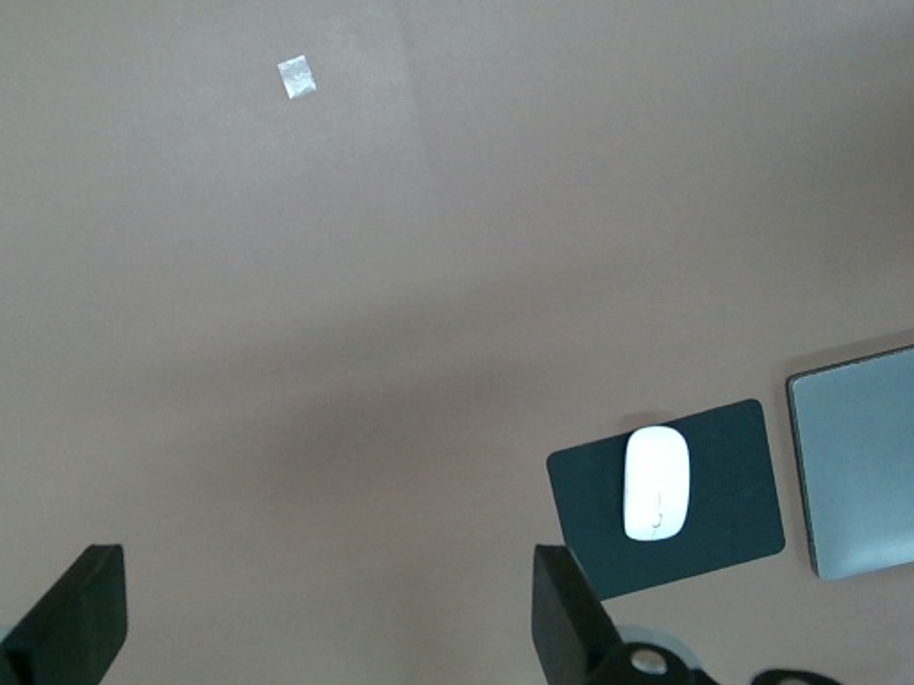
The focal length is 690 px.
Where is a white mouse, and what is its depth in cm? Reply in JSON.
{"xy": [656, 507], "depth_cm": 63.7}
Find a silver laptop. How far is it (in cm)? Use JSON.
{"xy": [864, 416], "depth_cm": 63.9}
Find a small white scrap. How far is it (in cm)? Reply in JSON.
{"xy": [299, 79], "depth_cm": 57.5}
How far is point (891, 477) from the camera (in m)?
0.651
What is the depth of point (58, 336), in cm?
60.9
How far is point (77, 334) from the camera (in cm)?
60.9
